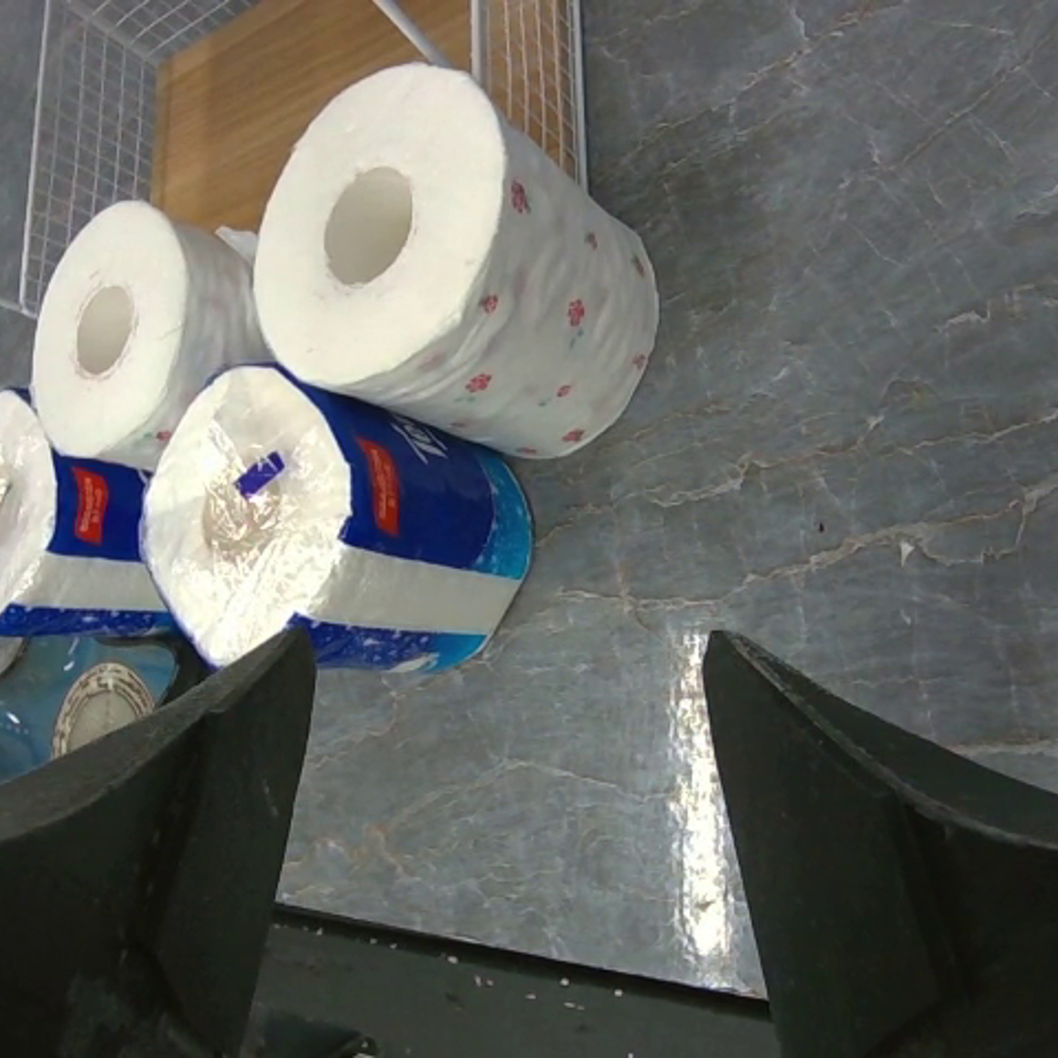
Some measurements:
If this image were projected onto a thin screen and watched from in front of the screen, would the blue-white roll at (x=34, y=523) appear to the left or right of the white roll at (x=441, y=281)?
left

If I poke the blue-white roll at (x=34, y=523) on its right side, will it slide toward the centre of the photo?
no

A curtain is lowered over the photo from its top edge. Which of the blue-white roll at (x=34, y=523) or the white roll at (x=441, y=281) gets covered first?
the white roll

